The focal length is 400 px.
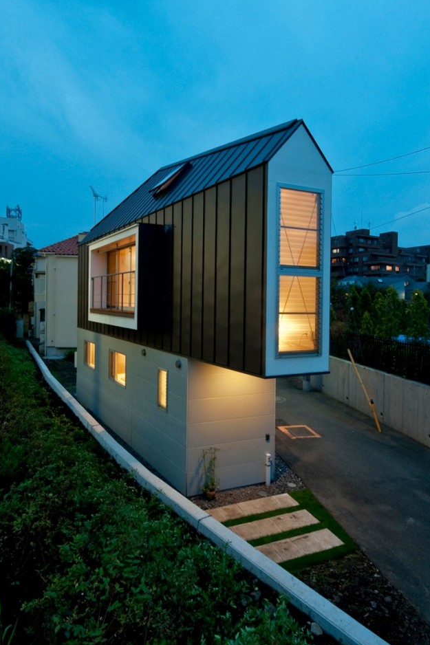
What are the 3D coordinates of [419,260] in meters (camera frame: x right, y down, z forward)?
(40.23, -12.32, 79.17)

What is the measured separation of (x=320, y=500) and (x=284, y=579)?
4.00m

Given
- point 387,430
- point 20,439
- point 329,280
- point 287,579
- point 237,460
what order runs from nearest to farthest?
point 287,579
point 20,439
point 329,280
point 237,460
point 387,430

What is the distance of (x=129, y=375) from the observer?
10.2 m

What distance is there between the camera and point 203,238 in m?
7.01

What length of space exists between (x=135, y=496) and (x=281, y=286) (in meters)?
3.51

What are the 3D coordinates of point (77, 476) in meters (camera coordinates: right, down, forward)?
(-1.51, 1.68, 4.35)

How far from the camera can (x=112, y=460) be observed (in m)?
6.37

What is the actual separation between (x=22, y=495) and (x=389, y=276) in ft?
195

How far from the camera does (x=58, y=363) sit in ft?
67.9

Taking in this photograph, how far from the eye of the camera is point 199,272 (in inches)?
282

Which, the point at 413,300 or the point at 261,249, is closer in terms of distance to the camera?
the point at 261,249

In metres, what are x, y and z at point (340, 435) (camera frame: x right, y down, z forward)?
(3.39, 3.04, 10.85)

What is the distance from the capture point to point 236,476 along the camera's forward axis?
7.72m

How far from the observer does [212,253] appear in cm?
681

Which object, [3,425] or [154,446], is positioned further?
[154,446]

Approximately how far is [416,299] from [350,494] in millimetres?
16625

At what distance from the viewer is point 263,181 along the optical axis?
18.8 feet

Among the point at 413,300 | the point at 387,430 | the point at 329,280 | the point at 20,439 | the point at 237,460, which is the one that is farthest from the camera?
the point at 413,300

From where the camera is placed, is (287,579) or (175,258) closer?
(287,579)

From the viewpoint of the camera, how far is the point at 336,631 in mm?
3065

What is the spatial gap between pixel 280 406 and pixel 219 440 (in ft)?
20.2

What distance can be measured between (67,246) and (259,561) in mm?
22859
